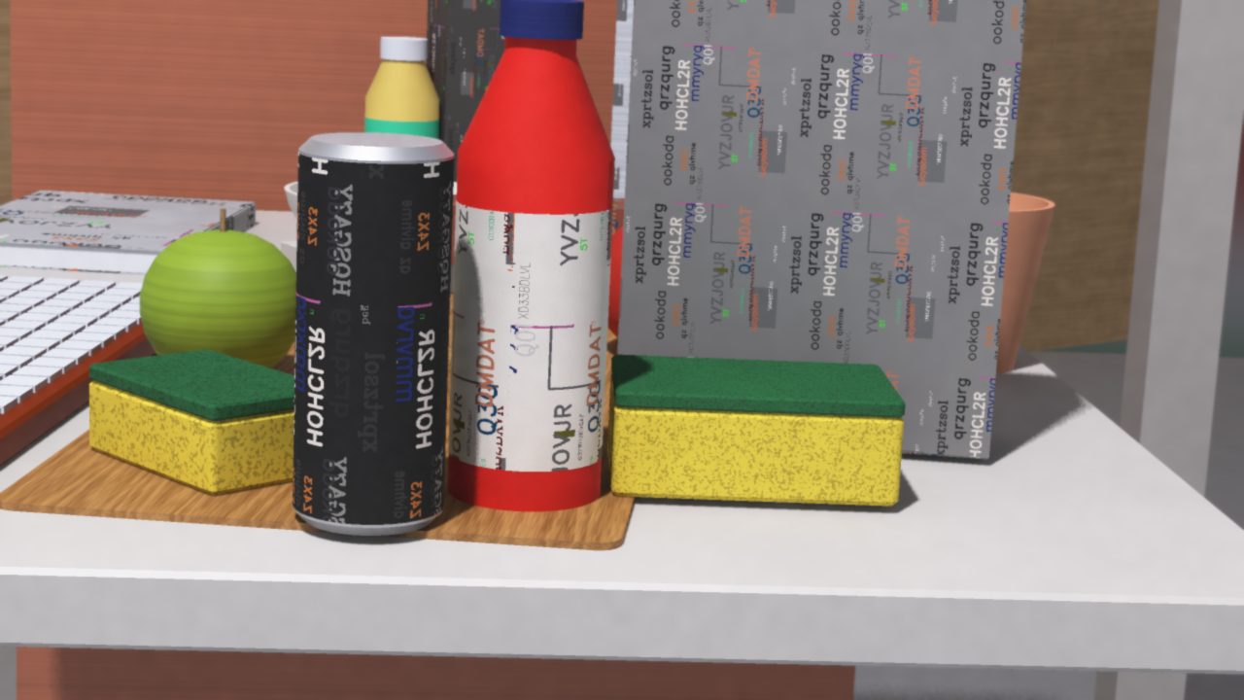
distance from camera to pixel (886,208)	887 millimeters.
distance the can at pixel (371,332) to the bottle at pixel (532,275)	69 millimeters.
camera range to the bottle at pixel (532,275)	777 millimeters.
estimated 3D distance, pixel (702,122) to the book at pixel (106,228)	546 millimeters.
